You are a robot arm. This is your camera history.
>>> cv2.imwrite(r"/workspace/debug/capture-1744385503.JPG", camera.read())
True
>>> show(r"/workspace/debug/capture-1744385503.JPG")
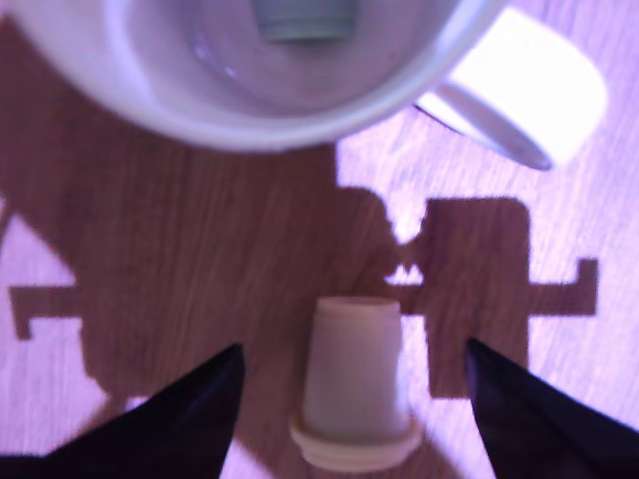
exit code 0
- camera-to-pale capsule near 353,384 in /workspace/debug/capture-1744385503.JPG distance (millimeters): 132
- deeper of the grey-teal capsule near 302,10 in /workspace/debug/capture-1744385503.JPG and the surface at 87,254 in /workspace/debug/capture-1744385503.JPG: surface at 87,254 in /workspace/debug/capture-1744385503.JPG
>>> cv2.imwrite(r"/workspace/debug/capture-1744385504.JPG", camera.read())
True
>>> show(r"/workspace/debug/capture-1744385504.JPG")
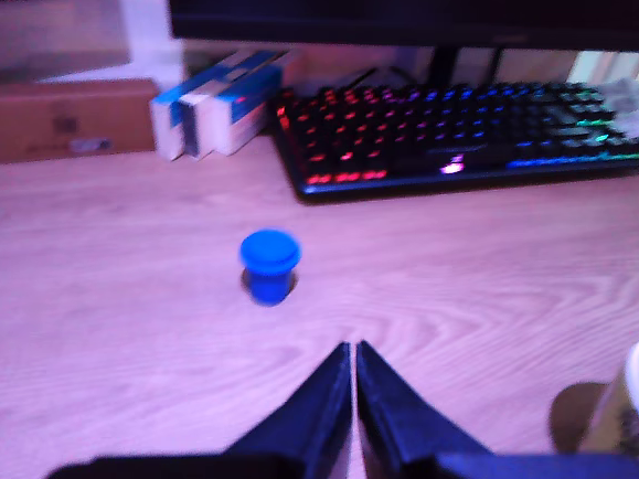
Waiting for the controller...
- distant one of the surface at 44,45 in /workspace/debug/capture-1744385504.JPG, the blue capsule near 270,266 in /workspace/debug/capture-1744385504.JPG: surface at 44,45 in /workspace/debug/capture-1744385504.JPG
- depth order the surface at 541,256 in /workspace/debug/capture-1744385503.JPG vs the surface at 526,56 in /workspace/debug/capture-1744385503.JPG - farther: surface at 541,256 in /workspace/debug/capture-1744385503.JPG
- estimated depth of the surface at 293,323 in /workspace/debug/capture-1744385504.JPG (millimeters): 307
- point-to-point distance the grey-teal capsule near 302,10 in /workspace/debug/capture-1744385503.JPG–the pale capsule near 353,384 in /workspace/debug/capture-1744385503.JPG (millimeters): 97
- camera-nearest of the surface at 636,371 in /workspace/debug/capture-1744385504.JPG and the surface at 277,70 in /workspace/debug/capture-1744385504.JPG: surface at 636,371 in /workspace/debug/capture-1744385504.JPG
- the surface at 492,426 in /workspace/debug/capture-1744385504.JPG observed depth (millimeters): 265
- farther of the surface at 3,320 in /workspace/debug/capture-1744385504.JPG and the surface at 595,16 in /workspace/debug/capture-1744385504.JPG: surface at 595,16 in /workspace/debug/capture-1744385504.JPG
